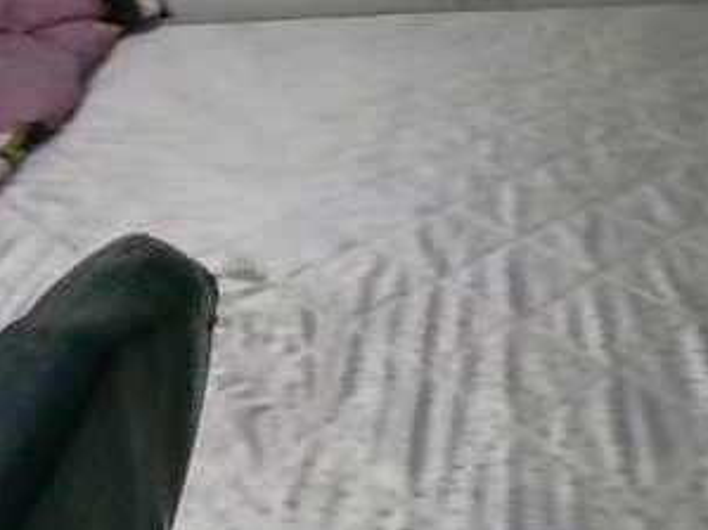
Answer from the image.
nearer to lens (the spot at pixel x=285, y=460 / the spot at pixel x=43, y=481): the spot at pixel x=43, y=481
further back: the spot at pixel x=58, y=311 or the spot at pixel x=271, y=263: the spot at pixel x=271, y=263
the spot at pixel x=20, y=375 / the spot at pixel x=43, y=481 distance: 0.4 inches
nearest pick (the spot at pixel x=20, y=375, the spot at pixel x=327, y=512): the spot at pixel x=20, y=375
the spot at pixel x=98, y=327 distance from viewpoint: 3.1 inches
